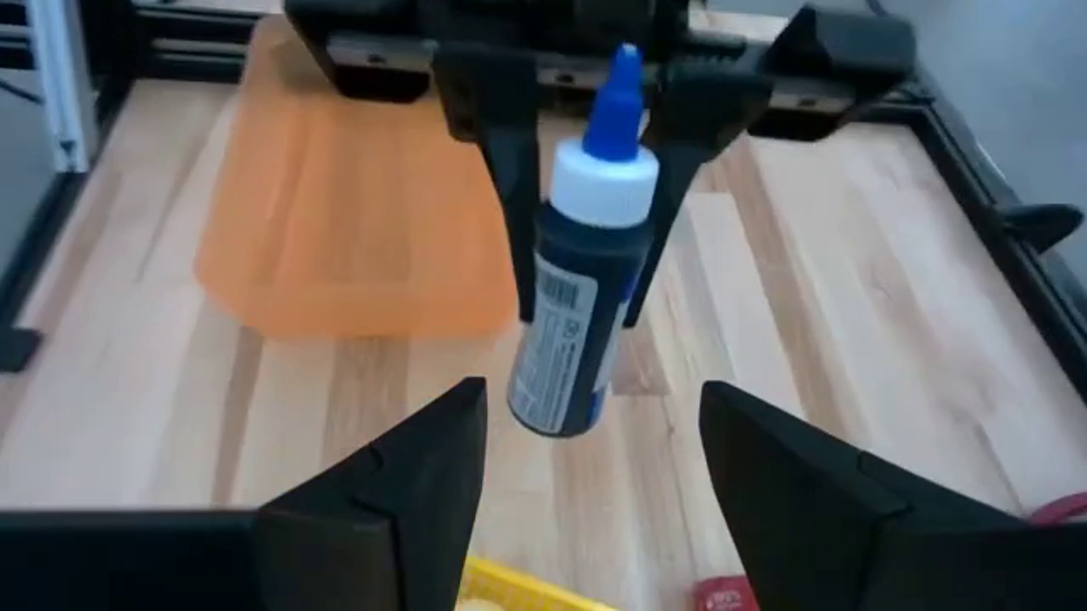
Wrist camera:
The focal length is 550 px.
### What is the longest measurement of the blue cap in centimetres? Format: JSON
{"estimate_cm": 2.7}

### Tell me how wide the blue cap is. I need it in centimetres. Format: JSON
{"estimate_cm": 1.2}

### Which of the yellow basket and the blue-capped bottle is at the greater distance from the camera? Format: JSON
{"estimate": "yellow basket"}

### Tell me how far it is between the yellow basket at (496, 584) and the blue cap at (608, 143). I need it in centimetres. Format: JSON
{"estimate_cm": 19.9}

